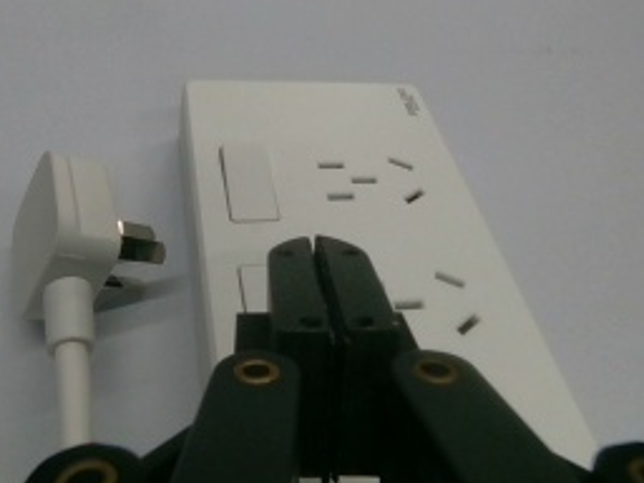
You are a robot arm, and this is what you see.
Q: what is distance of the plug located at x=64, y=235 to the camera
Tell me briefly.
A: 12.0 centimeters.
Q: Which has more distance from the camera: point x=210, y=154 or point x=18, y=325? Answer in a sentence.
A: My answer is point x=210, y=154.
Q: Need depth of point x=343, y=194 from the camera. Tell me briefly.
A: Maybe 16.3 centimeters.
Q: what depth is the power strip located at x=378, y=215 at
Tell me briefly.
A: 16.2 centimeters from the camera.
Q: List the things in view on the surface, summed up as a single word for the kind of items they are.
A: Electricals
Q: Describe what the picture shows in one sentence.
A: A black gripper is in front of a white power strip with switches and sockets, and a white plug with a cable is to its left on a pale surface.
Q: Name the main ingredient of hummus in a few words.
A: Cooked chickpeas
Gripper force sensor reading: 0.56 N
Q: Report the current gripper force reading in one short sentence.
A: The gripper force reading is 0.56 N.
